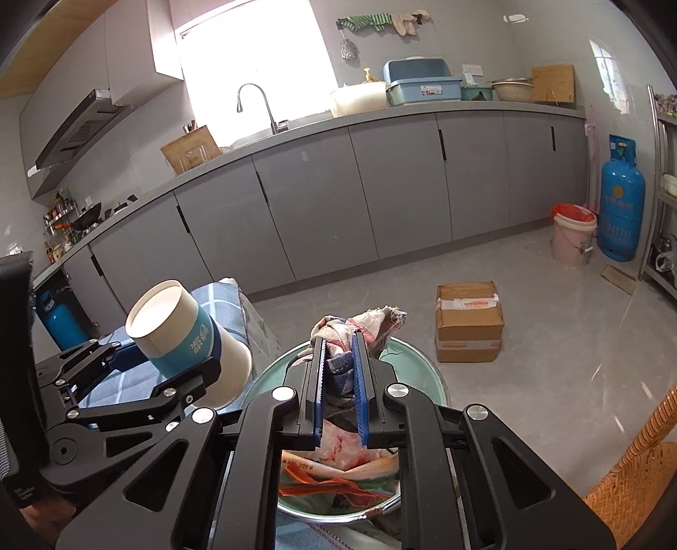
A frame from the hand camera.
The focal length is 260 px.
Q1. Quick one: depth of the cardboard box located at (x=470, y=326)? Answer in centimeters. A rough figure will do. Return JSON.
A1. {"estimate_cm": 66}

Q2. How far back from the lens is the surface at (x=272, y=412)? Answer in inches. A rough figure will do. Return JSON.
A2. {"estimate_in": 3}

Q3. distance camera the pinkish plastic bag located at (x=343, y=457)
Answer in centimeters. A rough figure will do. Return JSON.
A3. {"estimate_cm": 24}

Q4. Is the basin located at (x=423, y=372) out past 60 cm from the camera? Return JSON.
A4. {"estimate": false}

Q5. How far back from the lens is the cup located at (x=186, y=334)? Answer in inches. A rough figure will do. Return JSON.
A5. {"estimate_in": 5}

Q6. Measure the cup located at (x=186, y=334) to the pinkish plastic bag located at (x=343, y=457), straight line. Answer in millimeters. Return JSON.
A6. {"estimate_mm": 221}

